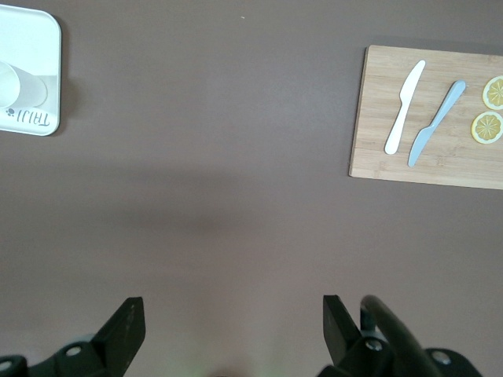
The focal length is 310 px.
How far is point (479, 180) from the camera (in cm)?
58.8
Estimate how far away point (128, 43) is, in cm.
55.6
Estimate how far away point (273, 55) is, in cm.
55.9
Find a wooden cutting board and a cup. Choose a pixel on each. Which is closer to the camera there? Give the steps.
Wooden cutting board: pixel (453, 160), depth ≈ 57.9 cm
Cup: pixel (21, 89), depth ≈ 51.1 cm
Depths: 51.1 < 57.9
Closer to the camera: cup
